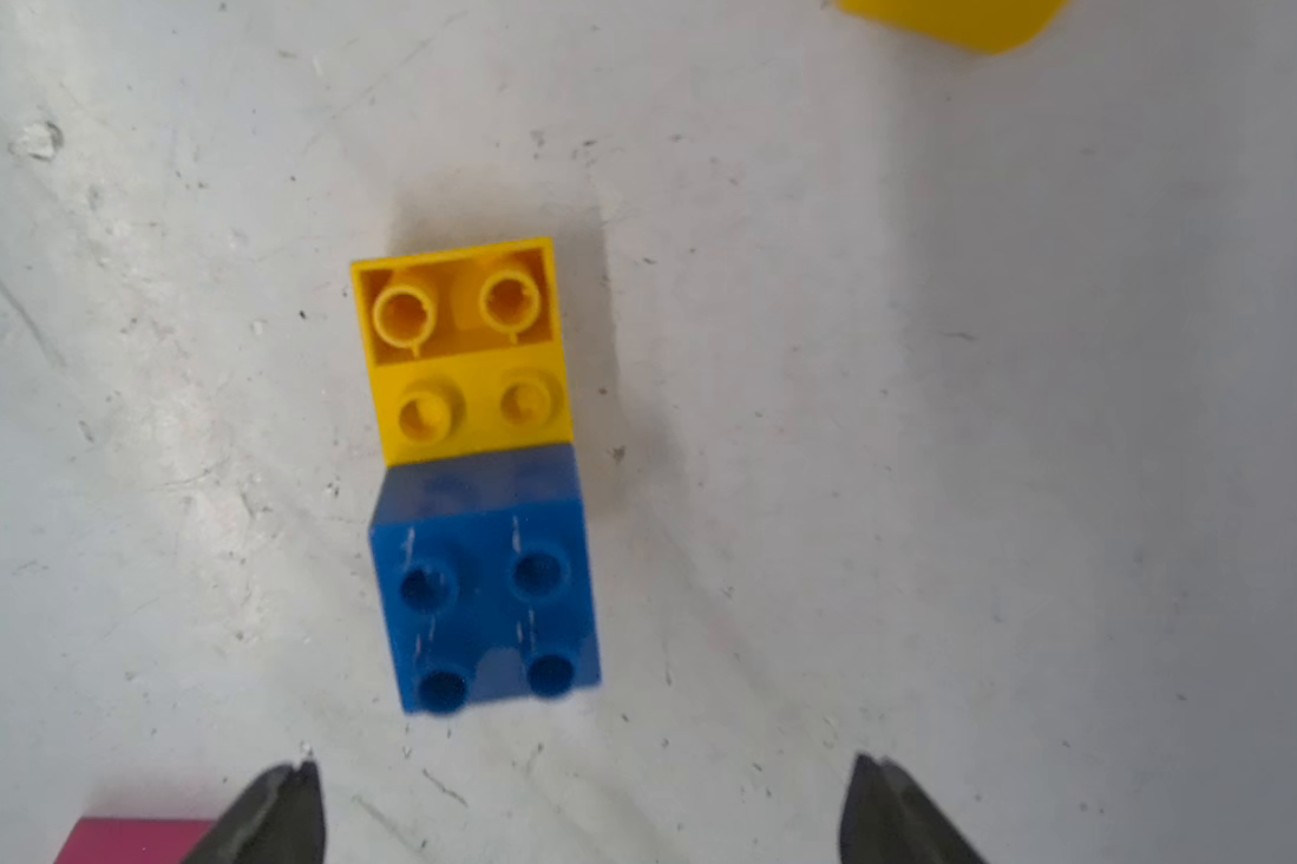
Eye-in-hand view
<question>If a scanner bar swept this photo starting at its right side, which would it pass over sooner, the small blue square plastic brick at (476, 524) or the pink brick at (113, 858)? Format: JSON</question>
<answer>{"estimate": "the small blue square plastic brick"}</answer>
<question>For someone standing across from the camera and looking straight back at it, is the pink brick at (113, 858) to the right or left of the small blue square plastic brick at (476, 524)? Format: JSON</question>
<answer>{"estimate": "right"}</answer>
